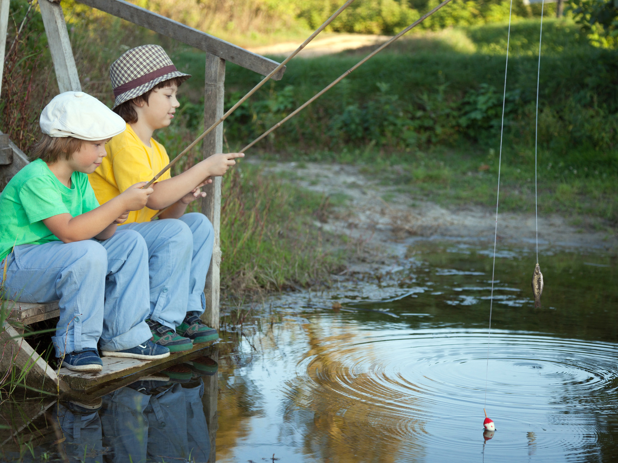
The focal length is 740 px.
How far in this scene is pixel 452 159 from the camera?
10.1 metres

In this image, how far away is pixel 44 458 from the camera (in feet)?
8.63

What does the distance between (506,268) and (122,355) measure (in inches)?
143

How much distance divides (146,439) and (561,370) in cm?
213

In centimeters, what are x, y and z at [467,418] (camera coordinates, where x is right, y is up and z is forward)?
(68, -80, 316)

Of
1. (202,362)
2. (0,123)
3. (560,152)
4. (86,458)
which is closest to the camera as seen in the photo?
(86,458)

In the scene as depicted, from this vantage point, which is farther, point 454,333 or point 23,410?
point 454,333

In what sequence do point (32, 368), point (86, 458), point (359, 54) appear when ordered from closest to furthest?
point (86, 458), point (32, 368), point (359, 54)

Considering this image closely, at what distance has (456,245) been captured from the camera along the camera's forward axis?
705 centimetres

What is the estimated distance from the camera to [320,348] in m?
4.11

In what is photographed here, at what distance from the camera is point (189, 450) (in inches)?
110

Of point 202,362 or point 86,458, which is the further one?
point 202,362

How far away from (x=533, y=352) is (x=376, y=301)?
1372 mm

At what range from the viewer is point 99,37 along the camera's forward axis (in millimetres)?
8237

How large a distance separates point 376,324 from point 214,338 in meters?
1.07

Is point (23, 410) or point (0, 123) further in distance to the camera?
point (0, 123)

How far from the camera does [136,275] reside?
11.7ft

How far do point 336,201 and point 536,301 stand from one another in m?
4.54

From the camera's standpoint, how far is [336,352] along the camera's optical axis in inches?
159

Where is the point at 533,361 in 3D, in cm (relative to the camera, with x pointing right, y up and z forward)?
(119, -69, 391)

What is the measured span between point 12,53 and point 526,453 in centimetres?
429

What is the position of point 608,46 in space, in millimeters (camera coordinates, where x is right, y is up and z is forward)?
(4865, 3010, 12031)

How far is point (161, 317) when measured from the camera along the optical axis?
3.81 m
